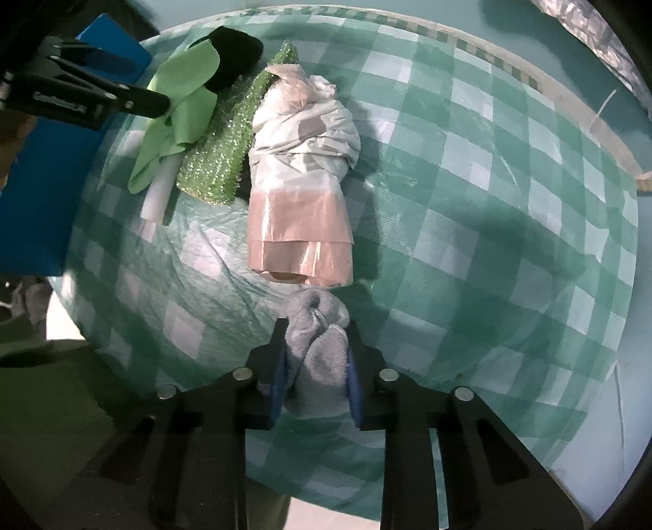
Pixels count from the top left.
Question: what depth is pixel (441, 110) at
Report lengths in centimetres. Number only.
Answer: 12.6

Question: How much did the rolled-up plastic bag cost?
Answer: Can't tell from the photo.

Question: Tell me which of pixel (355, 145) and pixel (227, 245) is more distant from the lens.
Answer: pixel (227, 245)

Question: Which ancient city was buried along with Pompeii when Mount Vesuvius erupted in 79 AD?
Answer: Herculaneum was also buried by the eruption.

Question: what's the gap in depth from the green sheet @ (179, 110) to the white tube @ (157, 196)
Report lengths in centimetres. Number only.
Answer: 2.8

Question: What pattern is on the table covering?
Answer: Checkered

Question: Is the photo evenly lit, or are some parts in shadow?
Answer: The middle is fairly bright, but the lower left and some edges are in dark shadow.

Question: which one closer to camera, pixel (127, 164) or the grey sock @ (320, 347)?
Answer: grey sock @ (320, 347)

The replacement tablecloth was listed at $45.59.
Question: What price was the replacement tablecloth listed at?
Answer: It was listed at $45.59.

